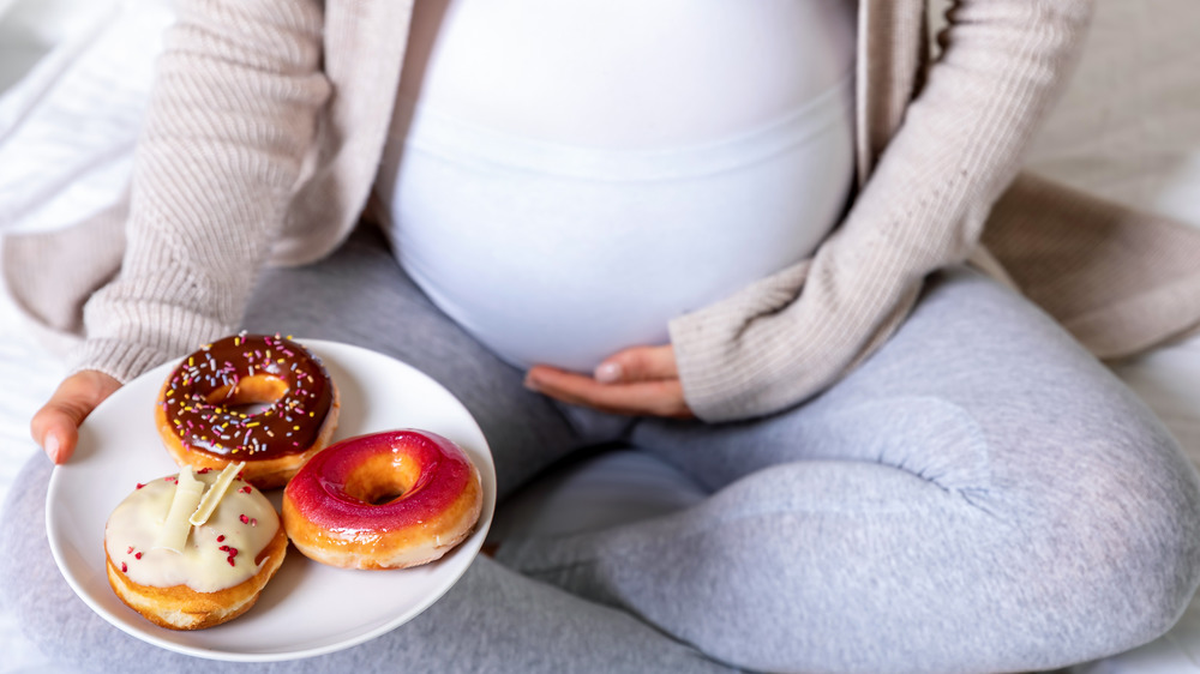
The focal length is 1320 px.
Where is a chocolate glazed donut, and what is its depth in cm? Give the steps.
Pixel: (227, 417)
Edge pixels: (155, 410), (337, 403)
Size in pixels = sqrt((337 - 155)^2 + (410 - 403)^2) = 182 px
Real size ≈ 9.2 cm
Depth = focal length * real size / size in pixels = 1320 * 9.2 / 182 = 66.7 cm
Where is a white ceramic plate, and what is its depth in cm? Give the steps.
Pixel: (301, 581)
Edge pixels: (49, 534), (492, 501)
Size in pixels = sqrt((492 - 49)^2 + (534 - 501)^2) = 444 px
Real size ≈ 21.0 cm
Depth = focal length * real size / size in pixels = 1320 * 21.0 / 444 = 62.4 cm
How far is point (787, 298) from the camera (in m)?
0.898
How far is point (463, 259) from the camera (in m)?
0.886
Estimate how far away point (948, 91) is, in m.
0.892
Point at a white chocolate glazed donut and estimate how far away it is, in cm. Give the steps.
Pixel: (201, 560)
Edge pixels: (107, 565), (285, 543)
Size in pixels = sqrt((285 - 107)^2 + (565 - 543)^2) = 179 px
Real size ≈ 8.1 cm
Depth = focal length * real size / size in pixels = 1320 * 8.1 / 179 = 59.7 cm
